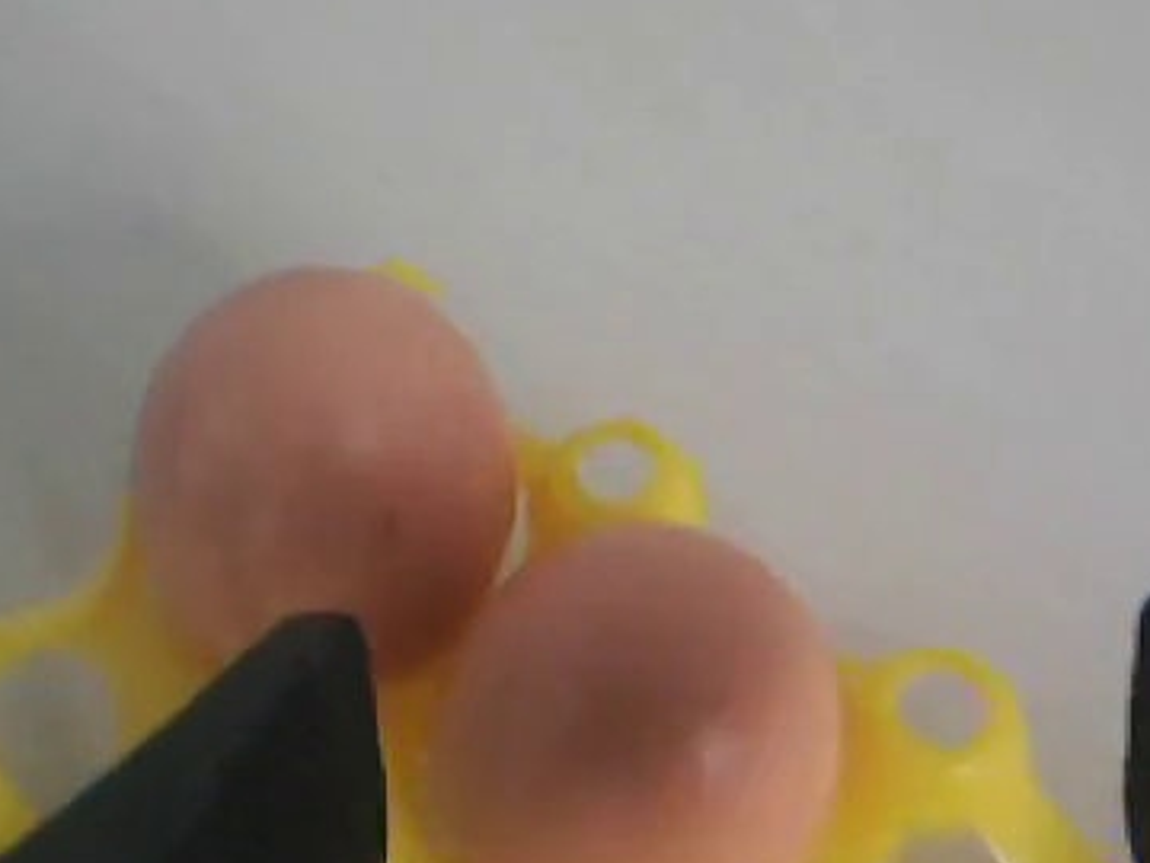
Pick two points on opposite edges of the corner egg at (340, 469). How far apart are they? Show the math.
Physical size ≈ 4.2 cm
Edges: (136, 454), (515, 482)
Size in pixels = √((515 - 136)² + (482 - 454)²) = 380 px
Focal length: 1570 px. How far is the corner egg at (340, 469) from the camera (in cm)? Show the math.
Depth = focal length · physical size / size in pixels = 1570 · 4.2 / 380 = 17.4 cm
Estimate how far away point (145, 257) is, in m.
0.265
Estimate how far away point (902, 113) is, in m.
0.281
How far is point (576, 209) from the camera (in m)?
0.270
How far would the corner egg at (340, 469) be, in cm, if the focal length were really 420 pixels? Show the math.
Depth = focal length · physical size / size in pixels = 420 · 4.2 / 380 = 4.6 cm
